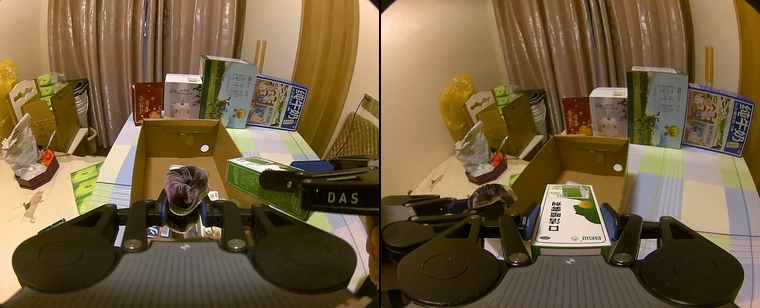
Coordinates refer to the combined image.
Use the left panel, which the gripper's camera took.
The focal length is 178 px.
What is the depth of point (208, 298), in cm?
3.6
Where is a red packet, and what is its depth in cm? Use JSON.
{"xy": [147, 105], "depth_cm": 63.7}
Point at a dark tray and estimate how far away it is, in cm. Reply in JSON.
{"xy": [38, 173], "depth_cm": 68.2}
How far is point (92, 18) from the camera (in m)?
1.02
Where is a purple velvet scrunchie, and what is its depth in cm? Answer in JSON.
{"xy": [186, 186], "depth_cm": 13.2}
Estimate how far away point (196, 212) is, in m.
0.13
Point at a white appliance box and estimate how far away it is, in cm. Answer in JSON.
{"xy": [181, 99], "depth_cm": 62.7}
